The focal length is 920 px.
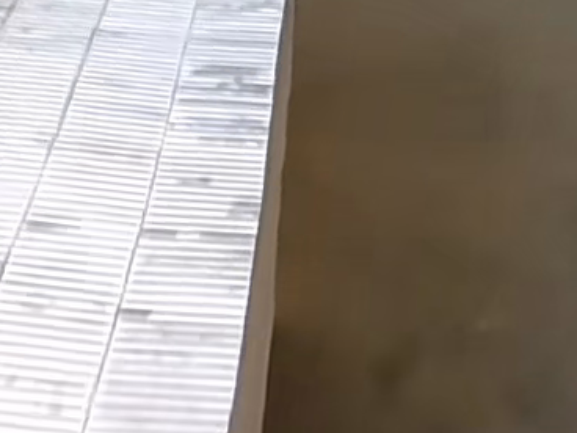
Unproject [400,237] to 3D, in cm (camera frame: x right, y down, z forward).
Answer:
(25.6, 4.8, 209.6)

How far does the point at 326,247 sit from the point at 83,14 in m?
1.157

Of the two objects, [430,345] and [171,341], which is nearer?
[171,341]

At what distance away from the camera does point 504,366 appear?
1.862 m

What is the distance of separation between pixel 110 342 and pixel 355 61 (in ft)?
5.794

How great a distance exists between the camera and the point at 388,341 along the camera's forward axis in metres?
2.011

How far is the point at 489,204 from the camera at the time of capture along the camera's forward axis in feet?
6.615

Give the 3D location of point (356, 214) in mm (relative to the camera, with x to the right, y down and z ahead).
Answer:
(161, -5, 2167)

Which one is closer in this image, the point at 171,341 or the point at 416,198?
the point at 171,341

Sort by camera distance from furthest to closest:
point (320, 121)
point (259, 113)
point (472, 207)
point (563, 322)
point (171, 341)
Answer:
point (320, 121)
point (472, 207)
point (563, 322)
point (259, 113)
point (171, 341)

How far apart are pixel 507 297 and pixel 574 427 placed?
305 millimetres

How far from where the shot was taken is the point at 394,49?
2340 mm

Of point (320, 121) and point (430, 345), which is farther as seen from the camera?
point (320, 121)

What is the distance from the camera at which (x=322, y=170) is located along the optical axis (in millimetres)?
2285

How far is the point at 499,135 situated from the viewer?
83.42 inches

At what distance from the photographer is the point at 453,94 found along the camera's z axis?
221.3cm

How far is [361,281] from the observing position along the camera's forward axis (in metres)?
2.080

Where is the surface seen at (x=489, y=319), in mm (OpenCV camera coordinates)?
(422, 215, 1925)

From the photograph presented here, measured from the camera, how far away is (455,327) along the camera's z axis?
77.02 inches

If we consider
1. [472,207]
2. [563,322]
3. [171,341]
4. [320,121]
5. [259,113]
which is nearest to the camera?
[171,341]

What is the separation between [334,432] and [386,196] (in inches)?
28.73

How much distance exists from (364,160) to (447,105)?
0.238 m

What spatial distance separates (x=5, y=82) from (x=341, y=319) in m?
1.216
